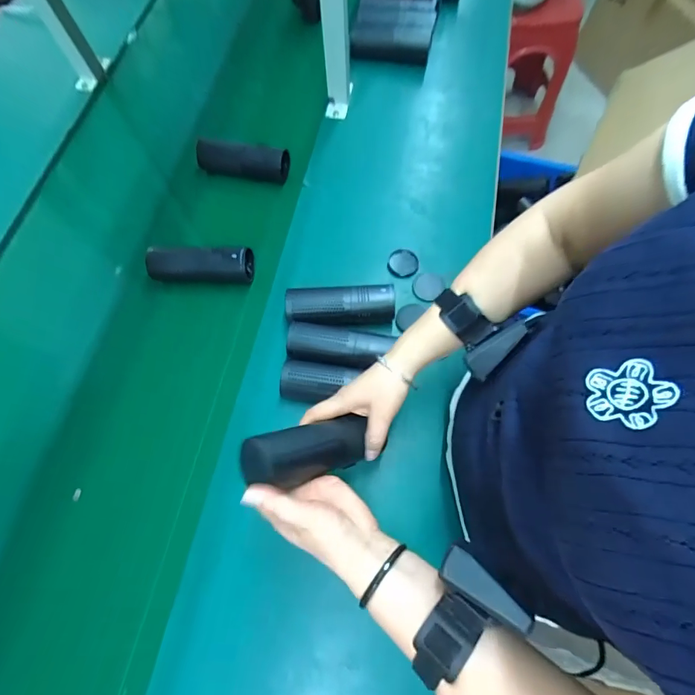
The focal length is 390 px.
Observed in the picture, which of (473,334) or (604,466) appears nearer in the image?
(604,466)

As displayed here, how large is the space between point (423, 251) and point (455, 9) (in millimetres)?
687

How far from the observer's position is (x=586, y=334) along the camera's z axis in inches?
8.55

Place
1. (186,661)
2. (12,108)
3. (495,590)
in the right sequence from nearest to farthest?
1. (495,590)
2. (186,661)
3. (12,108)

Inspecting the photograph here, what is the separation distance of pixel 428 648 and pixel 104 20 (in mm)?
1611

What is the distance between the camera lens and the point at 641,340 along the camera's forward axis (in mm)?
196

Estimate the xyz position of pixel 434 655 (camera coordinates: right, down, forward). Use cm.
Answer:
(6.3, 22.1, 28.0)

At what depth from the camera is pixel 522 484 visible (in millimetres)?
279

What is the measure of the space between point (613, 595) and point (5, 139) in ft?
6.139

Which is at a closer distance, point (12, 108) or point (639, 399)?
point (639, 399)

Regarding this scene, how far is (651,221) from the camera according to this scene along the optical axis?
22.0 cm

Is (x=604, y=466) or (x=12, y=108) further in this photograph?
(x=12, y=108)

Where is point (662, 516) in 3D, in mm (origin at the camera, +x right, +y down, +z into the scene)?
(130, 70, 162)

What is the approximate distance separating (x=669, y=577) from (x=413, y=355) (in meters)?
0.281

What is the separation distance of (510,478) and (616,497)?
0.432 feet

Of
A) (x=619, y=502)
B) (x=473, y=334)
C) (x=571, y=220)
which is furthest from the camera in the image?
(x=473, y=334)

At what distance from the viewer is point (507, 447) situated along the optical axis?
1.040ft

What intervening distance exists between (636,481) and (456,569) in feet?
0.549

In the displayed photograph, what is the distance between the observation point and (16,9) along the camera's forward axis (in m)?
0.976

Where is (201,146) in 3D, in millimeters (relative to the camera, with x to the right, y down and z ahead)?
(-257, -354, 687)

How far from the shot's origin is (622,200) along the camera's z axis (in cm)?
32.4

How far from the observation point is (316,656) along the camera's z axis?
46.4cm

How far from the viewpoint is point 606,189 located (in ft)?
1.066
